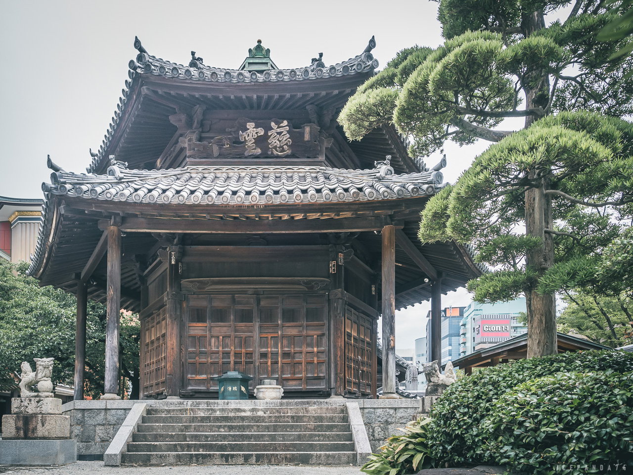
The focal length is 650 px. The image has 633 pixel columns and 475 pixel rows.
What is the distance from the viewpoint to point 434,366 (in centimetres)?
1235

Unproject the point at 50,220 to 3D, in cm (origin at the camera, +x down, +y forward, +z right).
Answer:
(-38, 1488, -613)

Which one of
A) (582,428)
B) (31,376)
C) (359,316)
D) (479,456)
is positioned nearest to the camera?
(582,428)

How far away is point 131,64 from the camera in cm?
1516

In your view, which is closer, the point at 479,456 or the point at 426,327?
the point at 479,456

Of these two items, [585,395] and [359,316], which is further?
[359,316]

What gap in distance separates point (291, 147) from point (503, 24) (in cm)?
737

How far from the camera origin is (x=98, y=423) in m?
13.0

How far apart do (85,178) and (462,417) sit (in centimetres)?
988

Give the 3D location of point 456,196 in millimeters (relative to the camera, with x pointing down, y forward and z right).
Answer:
(-592, 9383, 2029)

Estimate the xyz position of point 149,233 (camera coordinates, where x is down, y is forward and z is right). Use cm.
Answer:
(-11, 1706, -441)

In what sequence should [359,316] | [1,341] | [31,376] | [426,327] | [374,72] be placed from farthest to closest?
[426,327], [1,341], [359,316], [374,72], [31,376]

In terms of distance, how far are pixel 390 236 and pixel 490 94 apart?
192 inches

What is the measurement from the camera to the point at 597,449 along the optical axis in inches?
227

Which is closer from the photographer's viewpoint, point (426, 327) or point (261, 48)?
point (261, 48)

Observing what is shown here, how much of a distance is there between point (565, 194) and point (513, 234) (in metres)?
1.01

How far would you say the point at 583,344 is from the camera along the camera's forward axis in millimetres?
19688

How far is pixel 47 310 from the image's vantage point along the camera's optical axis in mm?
27875

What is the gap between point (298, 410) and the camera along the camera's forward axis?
13125mm

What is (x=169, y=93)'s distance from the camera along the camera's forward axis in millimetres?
16078

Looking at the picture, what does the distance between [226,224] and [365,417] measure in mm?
5305

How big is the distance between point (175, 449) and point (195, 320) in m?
5.08

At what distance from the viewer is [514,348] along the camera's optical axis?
21547mm
